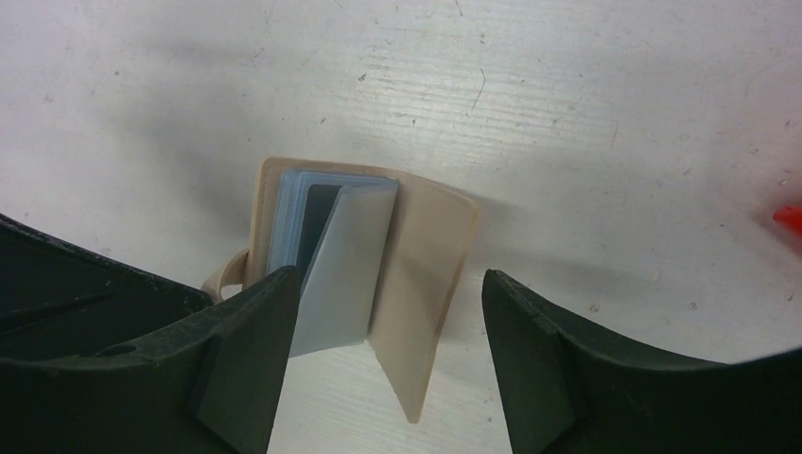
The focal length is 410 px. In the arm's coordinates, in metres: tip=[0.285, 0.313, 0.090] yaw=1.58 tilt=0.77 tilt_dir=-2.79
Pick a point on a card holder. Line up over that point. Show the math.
Card holder: at (372, 227)
Where the gripper would land: (427, 245)
Gap right in the image ≈ -0.027 m
Gap up in the image ≈ 0.009 m
Image right, in the arm's axes = (cos(yaw), sin(yaw)) = (cos(1.58), sin(1.58)) = (-0.009, 1.000)
Image up, in the arm's axes = (-sin(yaw), cos(yaw)) = (-1.000, -0.009)
Move = gap right × image right + gap up × image up = -0.027 × (-0.009, 1.000) + 0.009 × (-1.000, -0.009) = (-0.009, -0.027) m
New position = tip + move = (0.285, 0.313) + (-0.009, -0.027) = (0.276, 0.286) m
Distance to move = √((-0.009)² + (-0.027)²) = 0.028 m
Lined up already (within 0.02 m)? 0.028 ≥ 0.02, so no
